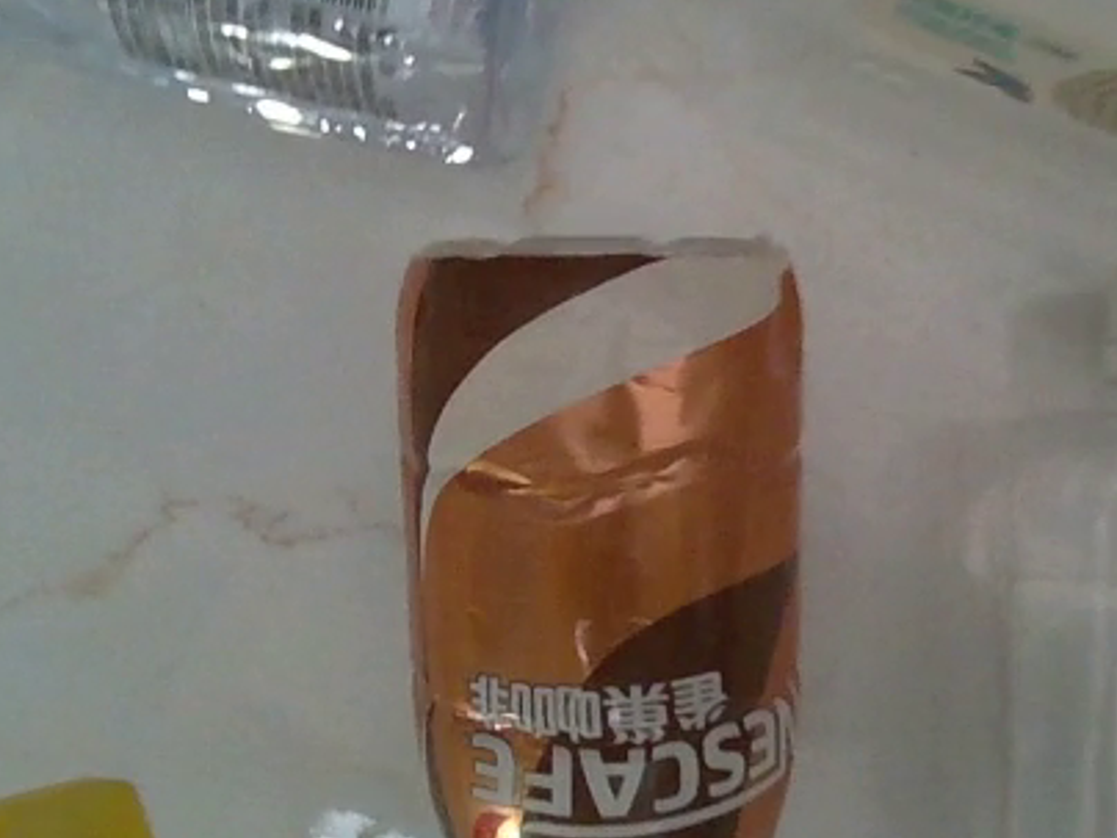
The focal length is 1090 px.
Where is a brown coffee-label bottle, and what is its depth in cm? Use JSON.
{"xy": [604, 678], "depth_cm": 13.5}
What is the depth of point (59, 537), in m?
0.195
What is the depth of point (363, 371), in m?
0.194
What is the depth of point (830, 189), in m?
0.193
